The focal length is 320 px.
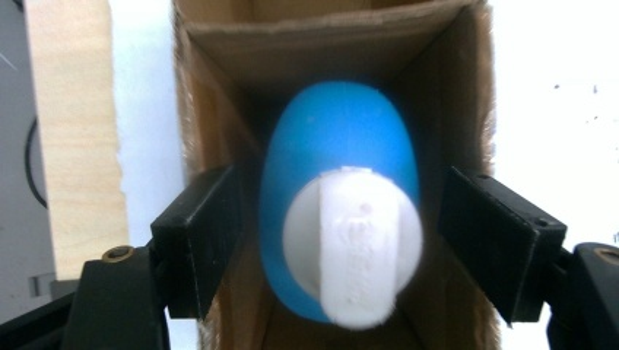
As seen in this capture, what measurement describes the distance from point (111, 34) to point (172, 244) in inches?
11.46

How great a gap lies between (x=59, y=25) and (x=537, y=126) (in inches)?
16.93

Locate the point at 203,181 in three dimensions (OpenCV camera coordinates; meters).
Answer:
(-0.029, 0.002, 0.086)

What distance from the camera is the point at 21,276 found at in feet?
3.300

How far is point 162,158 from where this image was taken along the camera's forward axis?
0.897 feet

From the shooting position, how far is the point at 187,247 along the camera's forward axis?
0.068 meters

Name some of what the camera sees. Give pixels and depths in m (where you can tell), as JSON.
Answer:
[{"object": "blue bottle", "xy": [339, 137], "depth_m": 0.103}, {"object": "white cap", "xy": [354, 244]}]

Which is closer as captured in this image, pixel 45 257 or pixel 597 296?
pixel 597 296

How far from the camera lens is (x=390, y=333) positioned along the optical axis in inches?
7.29

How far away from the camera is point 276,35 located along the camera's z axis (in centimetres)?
10.3

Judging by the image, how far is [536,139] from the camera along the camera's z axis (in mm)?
262

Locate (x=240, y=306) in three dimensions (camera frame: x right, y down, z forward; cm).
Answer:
(-3.2, 6.0, 14.4)

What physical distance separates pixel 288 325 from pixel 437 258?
111 mm

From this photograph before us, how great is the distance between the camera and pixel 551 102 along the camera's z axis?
262 mm

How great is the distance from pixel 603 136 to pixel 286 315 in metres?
0.294

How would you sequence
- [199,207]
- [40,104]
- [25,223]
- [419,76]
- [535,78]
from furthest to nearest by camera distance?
1. [25,223]
2. [40,104]
3. [535,78]
4. [419,76]
5. [199,207]

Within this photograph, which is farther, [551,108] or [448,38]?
[551,108]

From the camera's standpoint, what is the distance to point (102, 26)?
0.284 m
